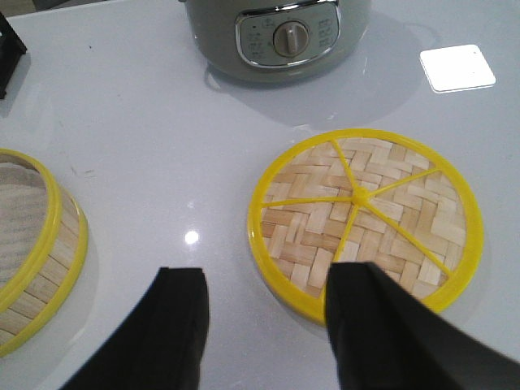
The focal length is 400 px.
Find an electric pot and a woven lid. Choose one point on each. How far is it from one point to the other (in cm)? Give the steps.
Electric pot: pixel (277, 36), depth ~ 45.0 cm
Woven lid: pixel (365, 219), depth ~ 36.7 cm
Difference across the image ~ 21.2 cm
Depth difference = 45.0 - 36.7 = 8.3 cm
Total distance = sqrt(difference across the image**2 + depth difference**2) = sqrt(21.2**2 + 8.3**2) = 22.8 cm
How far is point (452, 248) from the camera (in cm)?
35.6
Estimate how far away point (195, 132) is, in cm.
51.2
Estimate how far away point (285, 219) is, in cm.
38.9
